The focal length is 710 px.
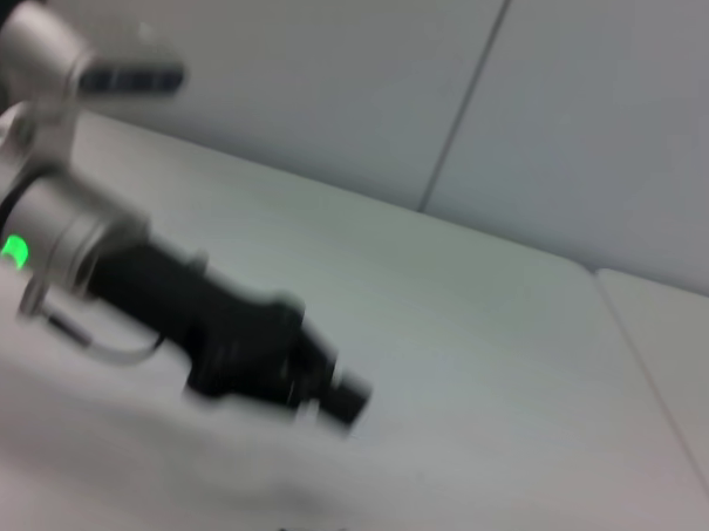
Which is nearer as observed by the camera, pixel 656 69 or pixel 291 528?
pixel 291 528

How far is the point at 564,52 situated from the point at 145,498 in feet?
1.604

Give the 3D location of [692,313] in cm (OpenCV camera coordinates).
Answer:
(34.0, 4.8, 71.5)

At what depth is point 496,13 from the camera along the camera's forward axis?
599mm

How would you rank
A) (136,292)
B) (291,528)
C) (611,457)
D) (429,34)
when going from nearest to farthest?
(136,292), (291,528), (611,457), (429,34)

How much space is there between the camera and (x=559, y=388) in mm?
541

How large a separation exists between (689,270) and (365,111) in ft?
1.251

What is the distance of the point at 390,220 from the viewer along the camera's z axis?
26.76 inches

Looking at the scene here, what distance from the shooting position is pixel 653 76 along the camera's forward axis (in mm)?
627

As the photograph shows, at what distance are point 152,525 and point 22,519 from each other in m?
0.058

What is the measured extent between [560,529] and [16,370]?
0.325 m

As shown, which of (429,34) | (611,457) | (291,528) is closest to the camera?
(291,528)

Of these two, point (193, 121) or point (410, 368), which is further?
point (193, 121)

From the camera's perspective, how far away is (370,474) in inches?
16.24

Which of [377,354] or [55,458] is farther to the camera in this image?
[377,354]

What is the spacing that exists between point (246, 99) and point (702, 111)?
0.415 m

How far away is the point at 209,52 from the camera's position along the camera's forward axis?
63.3 centimetres

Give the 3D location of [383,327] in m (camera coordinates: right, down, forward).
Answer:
(0.022, 0.047, 0.534)

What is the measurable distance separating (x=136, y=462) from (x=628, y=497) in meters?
0.310

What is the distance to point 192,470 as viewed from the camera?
0.378 metres

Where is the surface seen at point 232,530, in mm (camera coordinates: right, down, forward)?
(-60, 132, 356)

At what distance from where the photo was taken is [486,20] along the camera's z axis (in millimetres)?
603

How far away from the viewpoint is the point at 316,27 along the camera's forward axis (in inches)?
24.13
